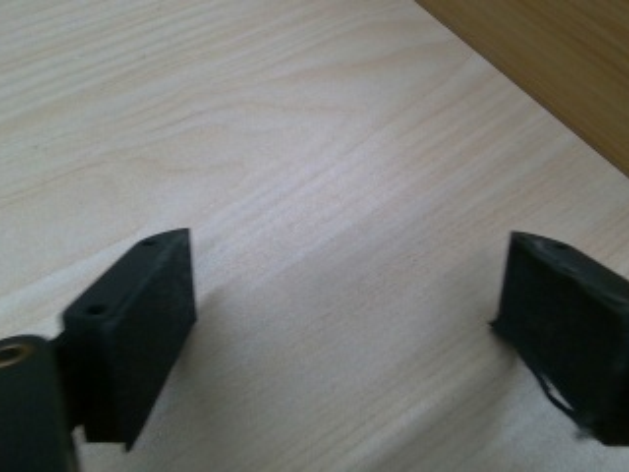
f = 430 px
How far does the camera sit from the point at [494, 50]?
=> Looks like 0.140m.
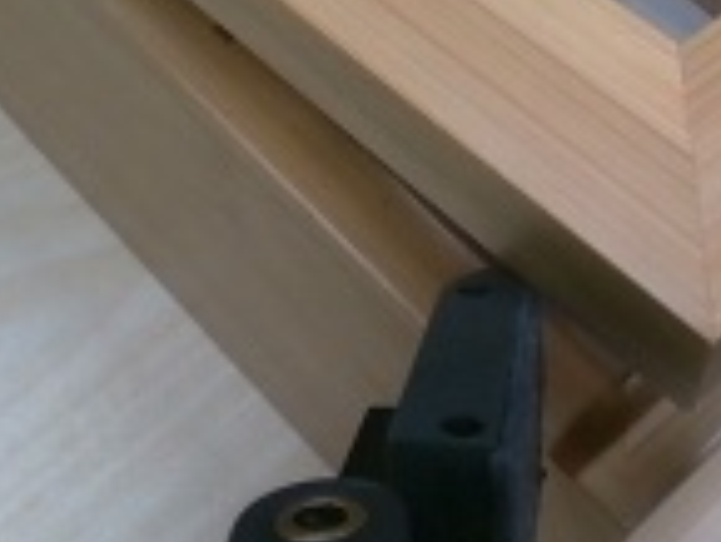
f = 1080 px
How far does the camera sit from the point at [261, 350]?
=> Looks like 0.181m.
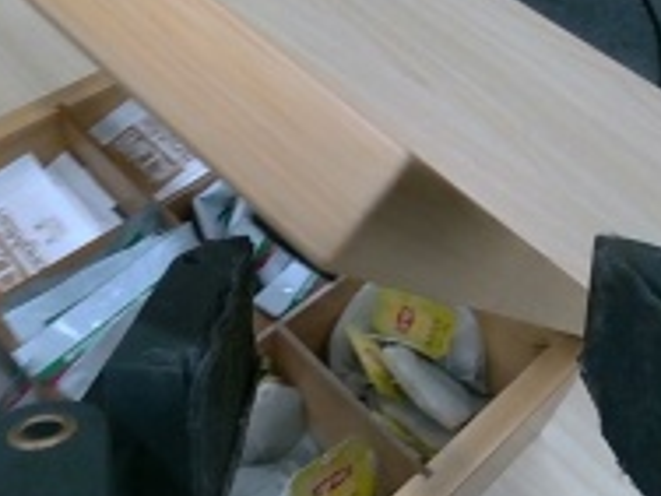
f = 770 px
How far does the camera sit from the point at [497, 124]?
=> Looks like 0.439m.
